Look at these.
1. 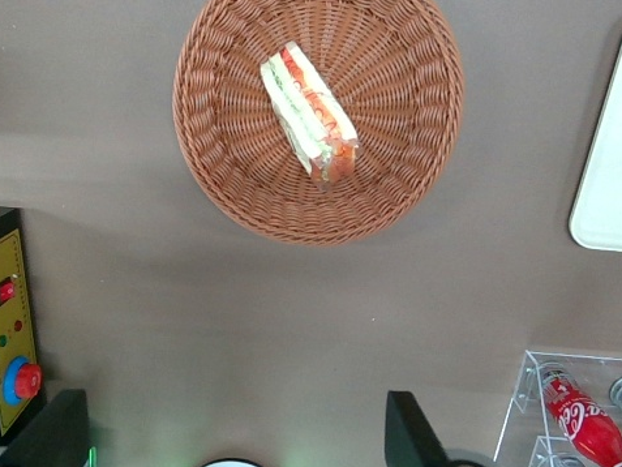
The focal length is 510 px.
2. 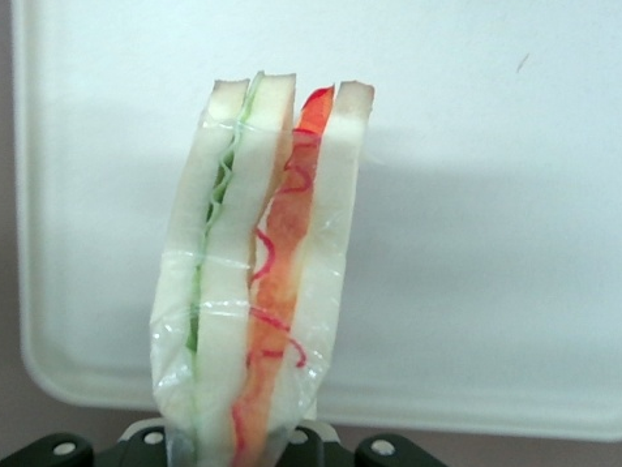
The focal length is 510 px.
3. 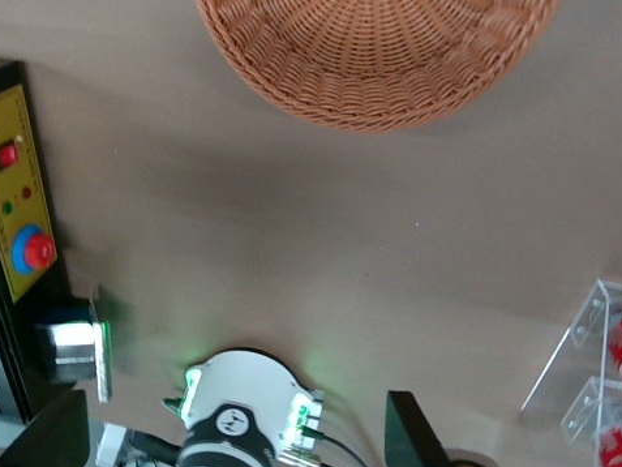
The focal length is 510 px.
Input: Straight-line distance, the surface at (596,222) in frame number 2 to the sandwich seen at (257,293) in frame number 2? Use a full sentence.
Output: Measured in 3D, the distance from the surface at (596,222) in frame number 2 to the sandwich seen at (257,293) in frame number 2 is 24.4 centimeters.
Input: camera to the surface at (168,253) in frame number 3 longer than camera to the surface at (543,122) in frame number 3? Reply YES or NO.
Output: YES
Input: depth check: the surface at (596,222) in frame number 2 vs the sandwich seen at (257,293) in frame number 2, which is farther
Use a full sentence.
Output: Between the surface at (596,222) in frame number 2 and the sandwich seen at (257,293) in frame number 2, the greater distance from the camera belongs to the surface at (596,222) in frame number 2.
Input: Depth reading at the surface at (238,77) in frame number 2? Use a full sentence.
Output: The surface at (238,77) in frame number 2 is at a depth of 24.5 centimeters.
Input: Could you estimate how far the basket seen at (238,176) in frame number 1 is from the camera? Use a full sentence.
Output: The z-distance from the camera to the basket seen at (238,176) in frame number 1 is 56.8 centimeters.
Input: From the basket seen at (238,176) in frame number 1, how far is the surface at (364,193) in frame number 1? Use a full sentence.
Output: The surface at (364,193) in frame number 1 lies at a distance from the basket seen at (238,176) in frame number 1 of about 14.5 centimeters.
